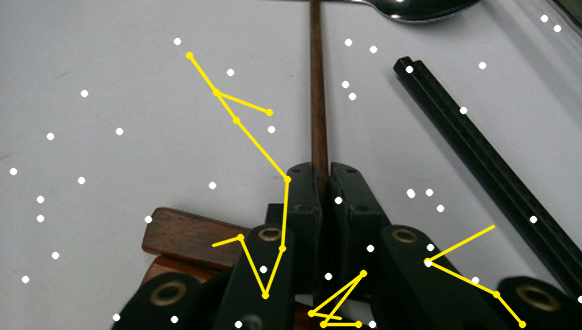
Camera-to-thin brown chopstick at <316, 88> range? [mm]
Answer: about 128 mm
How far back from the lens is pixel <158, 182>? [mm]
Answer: about 118 mm
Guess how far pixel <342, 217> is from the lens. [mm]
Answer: about 74 mm
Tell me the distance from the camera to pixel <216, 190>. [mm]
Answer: about 116 mm
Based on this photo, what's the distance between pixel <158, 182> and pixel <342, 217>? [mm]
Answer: about 79 mm
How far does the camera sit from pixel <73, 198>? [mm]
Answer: about 117 mm
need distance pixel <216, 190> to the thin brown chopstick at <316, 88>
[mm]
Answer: about 60 mm
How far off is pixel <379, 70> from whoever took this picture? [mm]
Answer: about 134 mm
